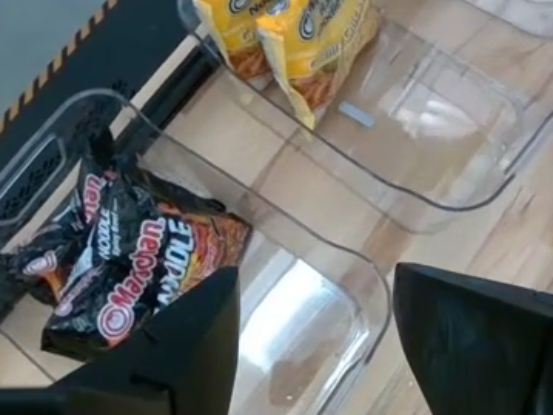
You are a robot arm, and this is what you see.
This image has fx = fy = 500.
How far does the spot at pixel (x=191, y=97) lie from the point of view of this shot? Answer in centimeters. The depth is 45.0cm.
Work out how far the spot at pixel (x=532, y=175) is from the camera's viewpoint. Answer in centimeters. Approximately 39.4cm.
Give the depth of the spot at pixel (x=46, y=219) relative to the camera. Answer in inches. It's 14.3in away.
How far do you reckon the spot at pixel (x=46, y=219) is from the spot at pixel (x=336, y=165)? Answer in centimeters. Somewhere around 22.8cm.
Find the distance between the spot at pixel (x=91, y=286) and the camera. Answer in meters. About 0.313m from the camera.
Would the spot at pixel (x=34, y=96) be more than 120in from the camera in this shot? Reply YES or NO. NO.
